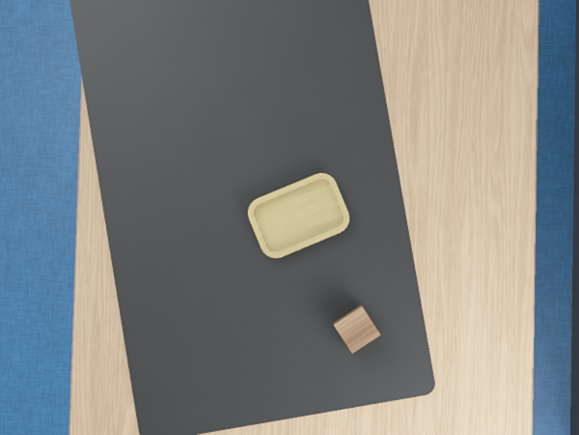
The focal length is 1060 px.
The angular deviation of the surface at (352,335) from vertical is 90 deg.
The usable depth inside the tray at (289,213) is 0.8 centimetres.
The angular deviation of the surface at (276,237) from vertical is 90 deg.
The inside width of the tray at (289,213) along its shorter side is 5.6 centimetres.
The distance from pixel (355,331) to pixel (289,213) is 14.9 centimetres.
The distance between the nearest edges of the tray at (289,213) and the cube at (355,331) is 8.2 centimetres.
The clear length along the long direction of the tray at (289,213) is 9.0 centimetres.
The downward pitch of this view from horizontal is 87 deg.
